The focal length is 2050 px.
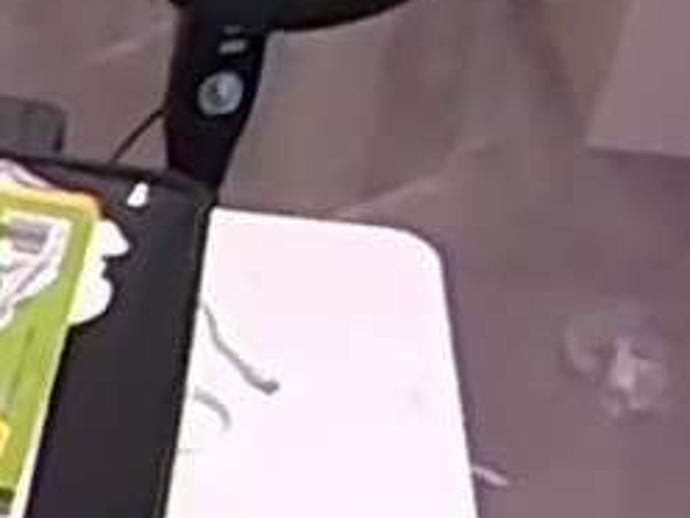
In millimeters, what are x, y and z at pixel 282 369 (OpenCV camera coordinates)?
(-33, 59, 1100)

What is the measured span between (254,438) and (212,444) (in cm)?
2.4

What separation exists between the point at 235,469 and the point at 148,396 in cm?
5.9

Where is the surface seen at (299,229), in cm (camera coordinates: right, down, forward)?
(-2.7, -1.7, 118.9)

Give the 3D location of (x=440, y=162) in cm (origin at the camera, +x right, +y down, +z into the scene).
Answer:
(12.7, -12.8, 279.2)

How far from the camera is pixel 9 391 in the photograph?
769 millimetres

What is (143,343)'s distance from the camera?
103.2cm

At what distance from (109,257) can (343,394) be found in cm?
24.2

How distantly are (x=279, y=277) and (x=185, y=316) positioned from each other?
0.139 meters

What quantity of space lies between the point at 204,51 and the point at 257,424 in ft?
2.103

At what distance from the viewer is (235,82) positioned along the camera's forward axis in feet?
5.724

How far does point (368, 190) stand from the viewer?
274.9 cm

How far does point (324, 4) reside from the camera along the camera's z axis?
5.091 ft

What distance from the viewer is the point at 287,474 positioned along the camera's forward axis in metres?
1.058

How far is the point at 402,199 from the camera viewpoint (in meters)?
2.813

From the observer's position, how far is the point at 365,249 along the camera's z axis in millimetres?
1185

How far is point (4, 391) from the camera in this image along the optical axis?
0.769 meters
